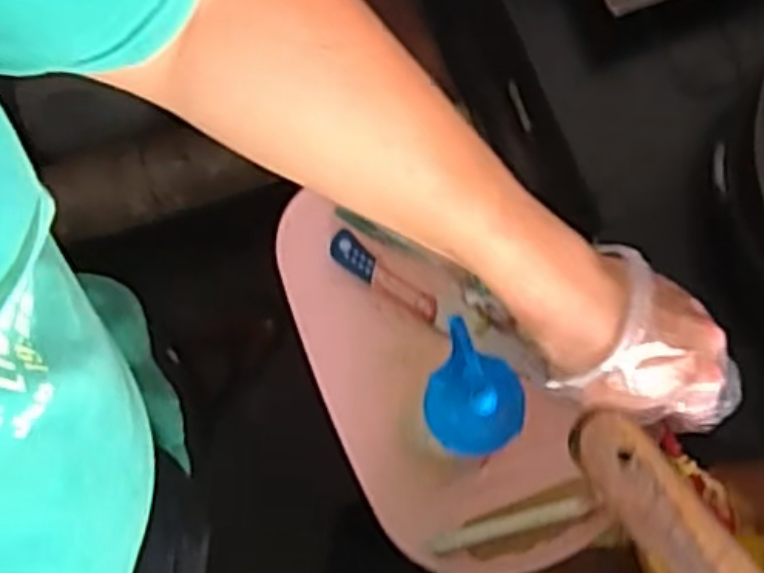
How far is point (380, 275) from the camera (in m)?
0.741
